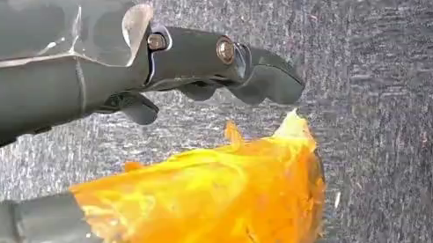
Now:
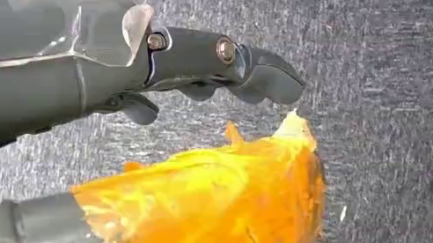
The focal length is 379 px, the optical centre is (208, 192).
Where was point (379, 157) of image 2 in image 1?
[370, 142]
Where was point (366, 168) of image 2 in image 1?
[358, 154]
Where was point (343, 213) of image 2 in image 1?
[337, 199]
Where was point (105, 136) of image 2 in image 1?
[98, 136]
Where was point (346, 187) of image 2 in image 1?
[339, 174]
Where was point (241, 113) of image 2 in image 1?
[232, 106]
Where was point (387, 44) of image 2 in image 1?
[372, 30]
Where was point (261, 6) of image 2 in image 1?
[246, 0]
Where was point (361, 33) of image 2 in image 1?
[346, 21]
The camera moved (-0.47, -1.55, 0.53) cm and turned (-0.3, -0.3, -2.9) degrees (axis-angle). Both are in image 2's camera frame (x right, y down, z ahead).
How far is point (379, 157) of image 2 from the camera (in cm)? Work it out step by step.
Match in image 1: (370, 142)
Lens distortion: small
Corrected for the turn = (370, 142) rotated by (0.3, 0.3, 2.9) degrees = (375, 148)
Disparity in y = 148 − 157 = -9 px, too small to triangulate
Depth ≈ 61.3 cm
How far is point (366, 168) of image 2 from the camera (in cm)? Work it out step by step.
Match in image 1: (358, 154)
Lens distortion: small
Corrected for the turn = (358, 154) rotated by (0.3, 0.3, 2.9) degrees = (362, 160)
Disparity in y = 160 − 168 = -8 px, too small to triangulate
Depth ≈ 62.0 cm
